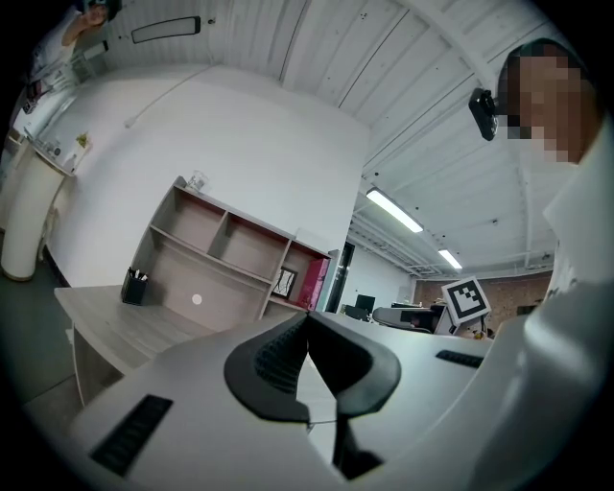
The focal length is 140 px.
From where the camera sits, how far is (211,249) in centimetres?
55.5

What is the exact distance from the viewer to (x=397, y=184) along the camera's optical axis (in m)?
1.964

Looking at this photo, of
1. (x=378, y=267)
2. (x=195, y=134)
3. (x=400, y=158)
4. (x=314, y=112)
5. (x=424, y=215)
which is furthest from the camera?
(x=378, y=267)

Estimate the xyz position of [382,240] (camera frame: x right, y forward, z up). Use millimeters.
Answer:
(2032, 3643, 112)

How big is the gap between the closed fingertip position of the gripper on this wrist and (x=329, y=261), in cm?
56.0

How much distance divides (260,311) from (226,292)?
0.639 ft

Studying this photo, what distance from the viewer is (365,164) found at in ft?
6.139

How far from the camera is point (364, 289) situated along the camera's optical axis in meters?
4.106

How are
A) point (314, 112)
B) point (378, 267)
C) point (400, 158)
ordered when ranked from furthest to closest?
point (378, 267) → point (400, 158) → point (314, 112)

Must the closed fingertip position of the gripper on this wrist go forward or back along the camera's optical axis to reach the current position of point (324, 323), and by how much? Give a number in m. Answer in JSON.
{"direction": "back", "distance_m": 0.022}

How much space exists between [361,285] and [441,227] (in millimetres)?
2628

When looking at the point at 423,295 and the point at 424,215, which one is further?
the point at 423,295

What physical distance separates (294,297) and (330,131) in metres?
1.347

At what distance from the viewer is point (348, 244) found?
424.1 cm

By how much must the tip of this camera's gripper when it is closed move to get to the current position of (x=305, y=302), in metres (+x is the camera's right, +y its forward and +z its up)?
(-0.014, 0.536, -0.218)

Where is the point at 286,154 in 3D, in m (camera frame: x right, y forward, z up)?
(-0.136, 0.871, 0.598)

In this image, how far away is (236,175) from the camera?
0.732 metres

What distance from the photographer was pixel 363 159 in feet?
3.761

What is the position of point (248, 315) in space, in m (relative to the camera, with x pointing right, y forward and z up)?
(-0.282, 0.637, -0.350)

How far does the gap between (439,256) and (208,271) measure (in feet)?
16.295

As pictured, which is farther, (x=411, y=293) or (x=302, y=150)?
(x=411, y=293)

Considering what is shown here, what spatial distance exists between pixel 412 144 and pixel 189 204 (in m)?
2.240

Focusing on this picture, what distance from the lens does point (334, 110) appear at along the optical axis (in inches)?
46.67

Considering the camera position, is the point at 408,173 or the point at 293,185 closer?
the point at 293,185

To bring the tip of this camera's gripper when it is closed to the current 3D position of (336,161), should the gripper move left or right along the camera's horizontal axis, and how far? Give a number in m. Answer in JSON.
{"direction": "right", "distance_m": 0.218}

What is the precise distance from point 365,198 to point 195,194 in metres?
2.493

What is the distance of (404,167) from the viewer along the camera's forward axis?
1650 mm
